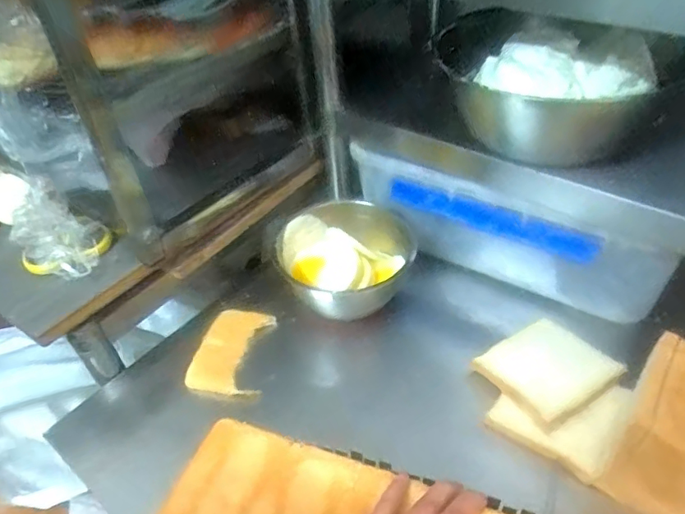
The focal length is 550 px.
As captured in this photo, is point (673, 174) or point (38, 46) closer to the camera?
point (673, 174)

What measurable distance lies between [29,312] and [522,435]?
536mm

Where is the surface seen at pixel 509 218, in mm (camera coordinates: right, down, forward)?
(194, -44, 634)

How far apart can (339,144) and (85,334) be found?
408 millimetres

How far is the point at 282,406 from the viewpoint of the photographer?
64.8 centimetres

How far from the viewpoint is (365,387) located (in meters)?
0.67

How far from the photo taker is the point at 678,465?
445 mm

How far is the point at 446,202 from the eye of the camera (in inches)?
26.58

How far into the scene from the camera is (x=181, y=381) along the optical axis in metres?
0.64

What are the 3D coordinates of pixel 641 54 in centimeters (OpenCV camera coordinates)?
(28.9, -19.5, 52.8)

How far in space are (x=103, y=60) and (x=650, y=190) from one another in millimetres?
692

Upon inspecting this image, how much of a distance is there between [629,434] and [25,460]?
81.4 centimetres

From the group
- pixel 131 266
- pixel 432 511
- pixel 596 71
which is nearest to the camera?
pixel 432 511

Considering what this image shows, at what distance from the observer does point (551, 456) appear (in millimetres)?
543

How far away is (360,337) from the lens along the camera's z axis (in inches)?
27.12

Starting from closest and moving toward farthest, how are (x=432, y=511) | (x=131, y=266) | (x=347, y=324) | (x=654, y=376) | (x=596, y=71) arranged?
(x=432, y=511), (x=654, y=376), (x=596, y=71), (x=131, y=266), (x=347, y=324)

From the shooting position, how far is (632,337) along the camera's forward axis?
68.3 cm

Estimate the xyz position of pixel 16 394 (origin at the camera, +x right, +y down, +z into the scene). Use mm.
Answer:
(-522, 221, 878)

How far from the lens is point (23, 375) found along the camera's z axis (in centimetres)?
86.5

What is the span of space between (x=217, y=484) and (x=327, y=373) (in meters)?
0.26

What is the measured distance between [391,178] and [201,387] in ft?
1.11

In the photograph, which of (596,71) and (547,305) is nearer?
(596,71)

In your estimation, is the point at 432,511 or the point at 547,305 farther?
the point at 547,305
